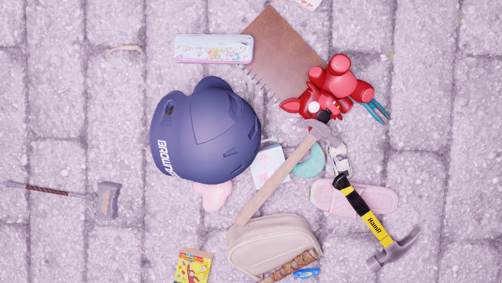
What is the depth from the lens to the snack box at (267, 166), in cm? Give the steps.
Edge pixels: (272, 144), (283, 183)
Real size across the view ≈ 10.4 cm
Size in the image = √((283 − 272)² + (183 − 144)²) = 41 px
Focal length ≈ 360 px
Depth = focal length × real size / size in the image = 360 × 10.4 / 41 = 91.3 cm
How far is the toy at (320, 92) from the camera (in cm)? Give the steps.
Edge pixels: (283, 110), (348, 57)
Real size across the view ≈ 21.1 cm
Size in the image = √((348 − 283)² + (110 − 57)²) = 84 px
Depth = focal length × real size / size in the image = 360 × 21.1 / 84 = 90.4 cm
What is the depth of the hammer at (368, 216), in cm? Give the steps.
Edge pixels: (332, 182), (415, 241)
Real size across the view ≈ 26.0 cm
Size in the image = √((415 − 332)² + (241 − 182)²) = 102 px
Depth = focal length × real size / size in the image = 360 × 26.0 / 102 = 91.8 cm
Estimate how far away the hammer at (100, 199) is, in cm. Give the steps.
Edge pixels: (4, 184), (117, 201)
Real size across the view ≈ 31.5 cm
Size in the image = √((117 − 4)² + (201 − 184)²) = 114 px
Depth = focal length × real size / size in the image = 360 × 31.5 / 114 = 99.5 cm
